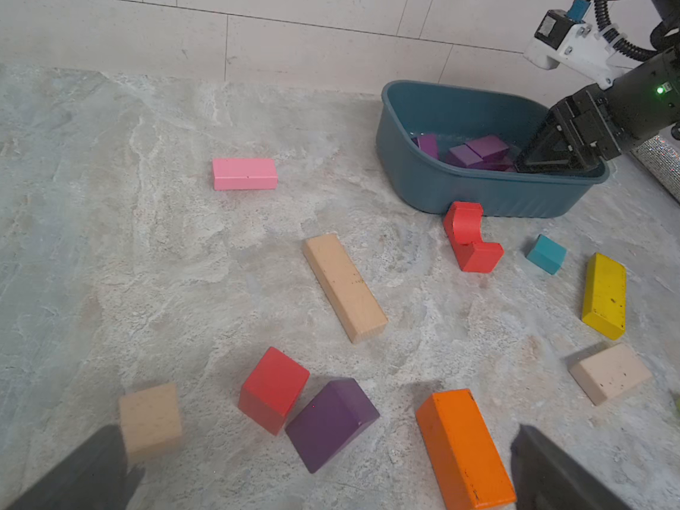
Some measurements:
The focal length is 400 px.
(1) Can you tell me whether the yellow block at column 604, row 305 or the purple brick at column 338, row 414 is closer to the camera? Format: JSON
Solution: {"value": "purple brick"}
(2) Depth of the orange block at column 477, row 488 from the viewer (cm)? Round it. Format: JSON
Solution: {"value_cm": 22}
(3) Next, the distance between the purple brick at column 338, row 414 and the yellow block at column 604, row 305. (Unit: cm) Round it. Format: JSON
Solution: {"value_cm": 27}
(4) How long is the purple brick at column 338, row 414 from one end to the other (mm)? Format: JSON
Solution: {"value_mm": 49}
